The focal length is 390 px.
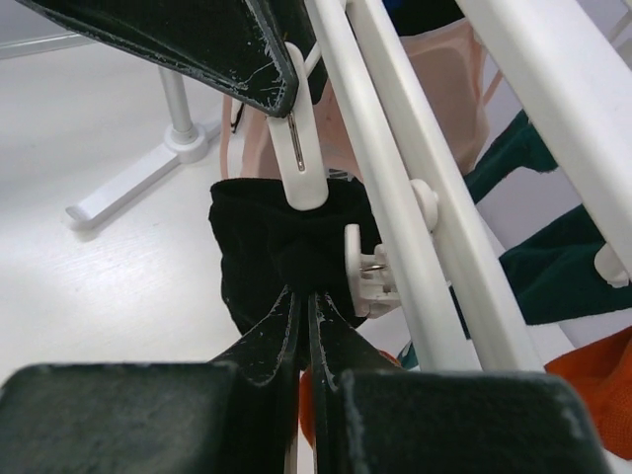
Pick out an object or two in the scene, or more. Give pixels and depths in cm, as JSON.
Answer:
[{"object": "black sock", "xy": [257, 247], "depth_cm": 15.4}]

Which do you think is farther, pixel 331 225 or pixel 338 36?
pixel 331 225

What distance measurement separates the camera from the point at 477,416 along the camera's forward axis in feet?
0.104

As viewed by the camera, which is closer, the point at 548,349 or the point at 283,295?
the point at 283,295

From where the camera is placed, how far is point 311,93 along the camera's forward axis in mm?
135

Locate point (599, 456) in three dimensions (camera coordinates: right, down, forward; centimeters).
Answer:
(2.3, 1.7, 3.1)

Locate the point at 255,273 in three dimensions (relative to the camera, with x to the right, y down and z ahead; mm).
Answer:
(-25, 14, 161)

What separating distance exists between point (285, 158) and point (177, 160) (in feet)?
1.459

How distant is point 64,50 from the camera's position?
590 mm

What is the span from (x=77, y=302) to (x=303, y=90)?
436 millimetres

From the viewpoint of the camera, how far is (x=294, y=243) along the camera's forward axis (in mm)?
136

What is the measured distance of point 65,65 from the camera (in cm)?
57.8

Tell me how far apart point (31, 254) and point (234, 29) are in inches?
18.75

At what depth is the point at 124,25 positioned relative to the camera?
11.1 cm

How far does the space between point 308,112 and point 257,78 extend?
0.018 m

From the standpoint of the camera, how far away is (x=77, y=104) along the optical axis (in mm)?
552

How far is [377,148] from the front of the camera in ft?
0.288

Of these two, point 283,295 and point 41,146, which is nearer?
point 283,295
